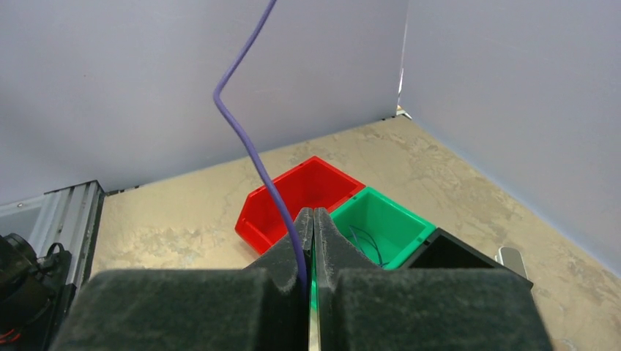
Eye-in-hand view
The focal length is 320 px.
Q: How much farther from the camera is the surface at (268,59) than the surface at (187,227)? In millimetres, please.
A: by 95 mm
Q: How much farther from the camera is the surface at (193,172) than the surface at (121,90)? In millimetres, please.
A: by 95 mm
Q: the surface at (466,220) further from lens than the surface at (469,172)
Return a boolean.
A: false
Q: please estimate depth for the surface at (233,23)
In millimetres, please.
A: 591 mm.
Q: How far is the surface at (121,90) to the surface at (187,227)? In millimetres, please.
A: It's about 286 mm.
